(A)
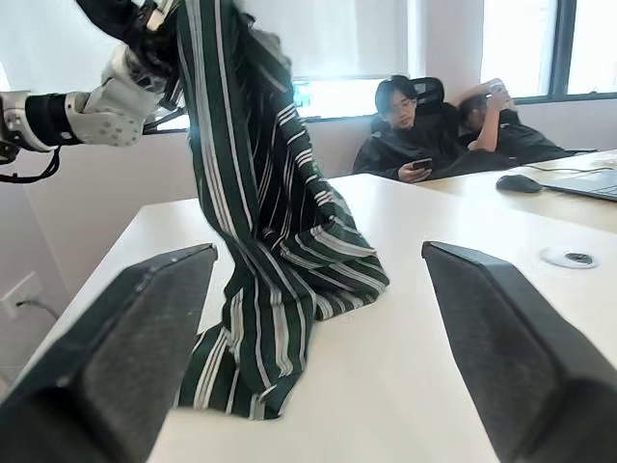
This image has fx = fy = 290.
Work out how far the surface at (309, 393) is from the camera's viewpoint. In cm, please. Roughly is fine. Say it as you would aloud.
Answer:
twenty-two centimetres
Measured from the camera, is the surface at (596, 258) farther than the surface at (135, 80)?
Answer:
yes
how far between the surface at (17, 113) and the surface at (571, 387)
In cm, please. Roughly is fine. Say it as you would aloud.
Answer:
forty-nine centimetres
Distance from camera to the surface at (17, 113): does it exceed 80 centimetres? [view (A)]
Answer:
no
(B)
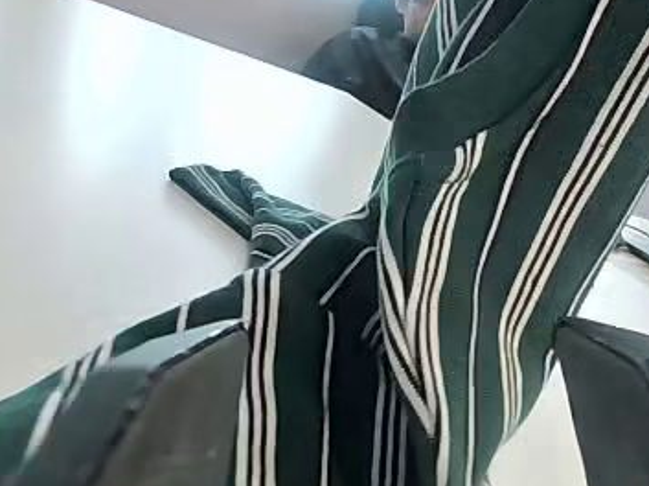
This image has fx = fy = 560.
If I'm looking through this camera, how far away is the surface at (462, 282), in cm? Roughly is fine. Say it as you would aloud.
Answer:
thirteen centimetres
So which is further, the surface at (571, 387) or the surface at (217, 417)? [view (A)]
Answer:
the surface at (217, 417)
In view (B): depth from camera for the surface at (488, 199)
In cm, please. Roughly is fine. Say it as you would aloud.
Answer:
thirteen centimetres
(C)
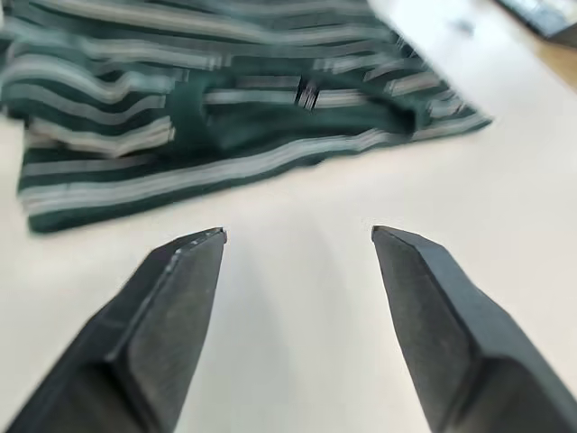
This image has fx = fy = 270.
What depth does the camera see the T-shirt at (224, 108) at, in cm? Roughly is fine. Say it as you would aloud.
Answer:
seventeen centimetres
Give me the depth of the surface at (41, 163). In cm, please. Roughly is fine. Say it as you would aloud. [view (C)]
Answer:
thirteen centimetres
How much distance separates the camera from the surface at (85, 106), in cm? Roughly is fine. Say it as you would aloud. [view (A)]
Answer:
thirty-three centimetres
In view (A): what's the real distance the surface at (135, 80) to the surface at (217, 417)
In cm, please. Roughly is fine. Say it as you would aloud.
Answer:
thirty centimetres
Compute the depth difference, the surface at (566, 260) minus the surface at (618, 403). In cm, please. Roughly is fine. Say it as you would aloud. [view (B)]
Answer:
six centimetres
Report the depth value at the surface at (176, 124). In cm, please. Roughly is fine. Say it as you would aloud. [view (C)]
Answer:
fifteen centimetres
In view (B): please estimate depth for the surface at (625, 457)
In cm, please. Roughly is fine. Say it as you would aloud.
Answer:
seven centimetres
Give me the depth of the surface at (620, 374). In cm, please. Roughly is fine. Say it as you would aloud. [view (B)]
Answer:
seven centimetres
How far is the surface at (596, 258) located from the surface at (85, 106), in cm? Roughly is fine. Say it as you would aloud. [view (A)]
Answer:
sixty-two centimetres
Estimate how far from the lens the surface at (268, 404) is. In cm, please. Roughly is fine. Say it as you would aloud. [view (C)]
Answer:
eleven centimetres
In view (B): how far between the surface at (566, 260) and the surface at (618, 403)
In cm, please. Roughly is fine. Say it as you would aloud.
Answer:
six centimetres
